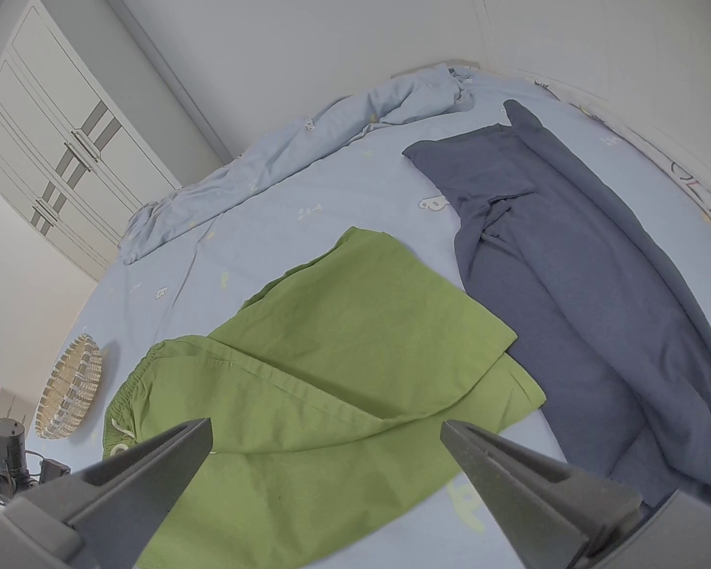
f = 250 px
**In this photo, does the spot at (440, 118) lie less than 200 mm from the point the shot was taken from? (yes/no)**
No

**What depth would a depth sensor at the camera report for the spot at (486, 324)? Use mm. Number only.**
209

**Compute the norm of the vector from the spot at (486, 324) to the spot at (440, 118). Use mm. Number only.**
564

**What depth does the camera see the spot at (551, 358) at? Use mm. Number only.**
175

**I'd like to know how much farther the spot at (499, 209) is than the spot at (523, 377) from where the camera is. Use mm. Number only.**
118

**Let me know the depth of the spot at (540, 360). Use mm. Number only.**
179

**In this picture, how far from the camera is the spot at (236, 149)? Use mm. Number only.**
1452

